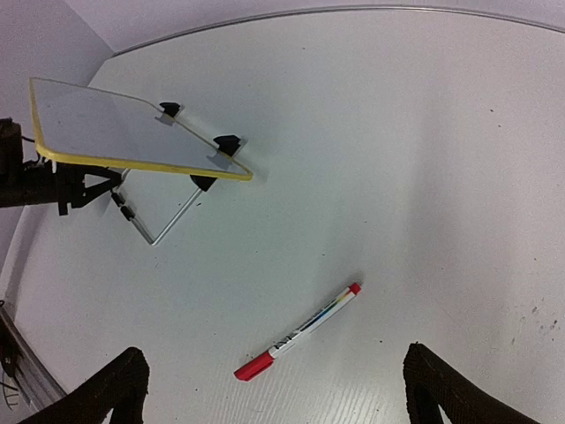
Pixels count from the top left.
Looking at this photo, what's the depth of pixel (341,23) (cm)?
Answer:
The camera is 40.2 centimetres from pixel (341,23).
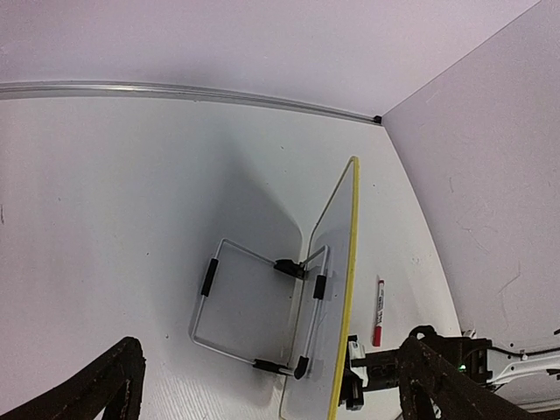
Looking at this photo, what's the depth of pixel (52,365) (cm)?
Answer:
The camera is 23.8 centimetres from pixel (52,365).
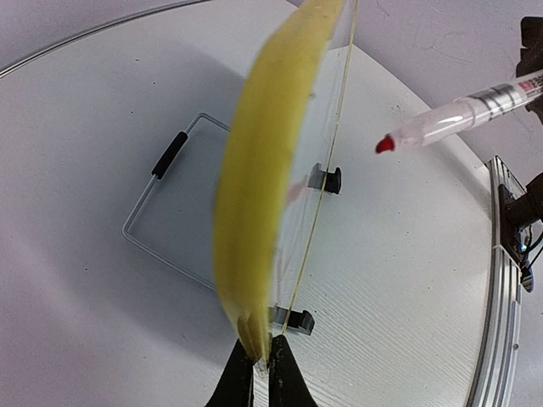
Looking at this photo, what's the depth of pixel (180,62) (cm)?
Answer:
The camera is 34.5 centimetres from pixel (180,62).
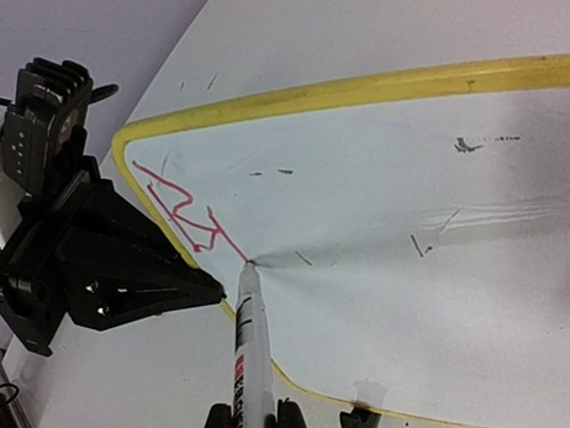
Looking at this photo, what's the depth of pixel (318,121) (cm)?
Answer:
The camera is 10.5 centimetres from pixel (318,121).
